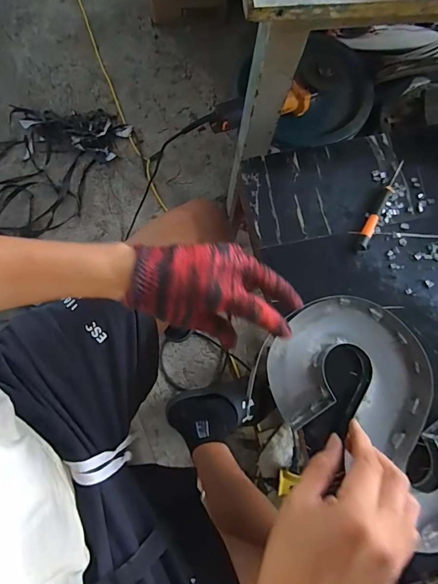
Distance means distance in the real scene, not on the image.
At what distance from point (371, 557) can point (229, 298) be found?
206 millimetres

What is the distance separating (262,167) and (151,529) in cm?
47.5

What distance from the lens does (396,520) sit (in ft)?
0.99

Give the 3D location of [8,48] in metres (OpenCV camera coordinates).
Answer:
(-0.719, -0.832, 1.128)

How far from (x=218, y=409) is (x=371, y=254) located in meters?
0.56

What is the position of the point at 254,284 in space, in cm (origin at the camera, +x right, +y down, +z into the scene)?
(3.4, -1.0, 36.3)

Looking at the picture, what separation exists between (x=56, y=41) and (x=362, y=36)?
1001 mm

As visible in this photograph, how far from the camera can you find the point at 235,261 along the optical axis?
0.37m

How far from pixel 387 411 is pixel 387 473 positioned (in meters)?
0.14

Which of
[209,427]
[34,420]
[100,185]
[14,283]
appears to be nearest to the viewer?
[14,283]

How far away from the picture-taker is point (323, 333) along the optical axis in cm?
45.6

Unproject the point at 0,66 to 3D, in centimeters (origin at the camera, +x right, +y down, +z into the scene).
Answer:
(-73.5, -76.1, 111.9)

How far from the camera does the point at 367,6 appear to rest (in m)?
0.33

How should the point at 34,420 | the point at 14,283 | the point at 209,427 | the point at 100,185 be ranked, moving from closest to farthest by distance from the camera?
the point at 14,283 → the point at 34,420 → the point at 209,427 → the point at 100,185

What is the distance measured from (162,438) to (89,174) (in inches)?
30.05

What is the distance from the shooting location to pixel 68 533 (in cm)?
41.4

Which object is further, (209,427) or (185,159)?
(185,159)

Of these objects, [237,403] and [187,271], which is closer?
[187,271]

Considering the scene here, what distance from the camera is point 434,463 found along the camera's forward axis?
42.7cm

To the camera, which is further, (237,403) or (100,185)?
(100,185)

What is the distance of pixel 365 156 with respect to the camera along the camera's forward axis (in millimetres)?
491

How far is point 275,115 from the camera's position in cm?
56.8

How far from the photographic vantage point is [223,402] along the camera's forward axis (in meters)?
0.92
